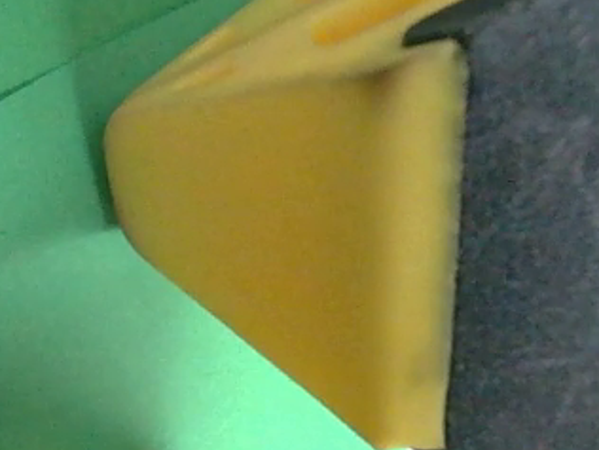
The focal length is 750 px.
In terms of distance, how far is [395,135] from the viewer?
0.049 meters

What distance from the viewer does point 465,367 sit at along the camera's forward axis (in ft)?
0.189

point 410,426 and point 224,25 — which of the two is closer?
point 410,426

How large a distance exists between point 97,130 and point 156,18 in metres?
0.014

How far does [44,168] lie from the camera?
69mm

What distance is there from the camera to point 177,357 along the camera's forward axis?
3.43 inches

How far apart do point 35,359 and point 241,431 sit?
35 mm

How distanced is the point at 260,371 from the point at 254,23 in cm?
4.6

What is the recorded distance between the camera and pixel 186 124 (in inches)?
2.47

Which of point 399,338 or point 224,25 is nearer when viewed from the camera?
point 399,338

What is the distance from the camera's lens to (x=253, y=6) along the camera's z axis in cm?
8.3

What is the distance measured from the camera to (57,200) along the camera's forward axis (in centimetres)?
7.1

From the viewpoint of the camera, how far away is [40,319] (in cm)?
7.1

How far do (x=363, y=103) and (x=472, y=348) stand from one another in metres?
0.020

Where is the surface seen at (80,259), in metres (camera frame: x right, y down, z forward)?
(-0.022, 0.003, 0.074)

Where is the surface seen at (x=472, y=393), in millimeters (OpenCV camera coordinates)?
(13, 13, 59)

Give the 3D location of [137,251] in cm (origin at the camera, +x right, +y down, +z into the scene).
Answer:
(-1.7, 0.3, 7.7)

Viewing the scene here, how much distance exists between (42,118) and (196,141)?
17mm

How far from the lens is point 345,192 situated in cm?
5.3

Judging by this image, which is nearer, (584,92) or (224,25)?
(584,92)
